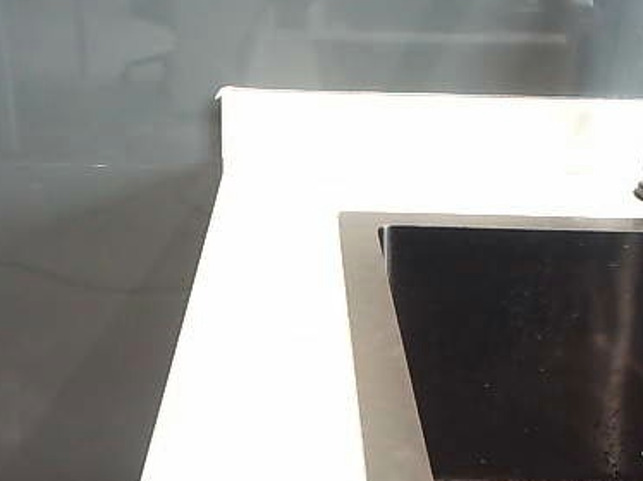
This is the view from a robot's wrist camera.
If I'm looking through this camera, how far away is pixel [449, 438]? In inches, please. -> Depth: 21.6 inches.
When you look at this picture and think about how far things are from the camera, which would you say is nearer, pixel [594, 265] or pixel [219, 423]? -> Should be pixel [219, 423].
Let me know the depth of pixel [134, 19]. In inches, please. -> Estimated at 22.5 inches.
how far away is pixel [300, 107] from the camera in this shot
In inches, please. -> I'd estimate 23.4 inches.
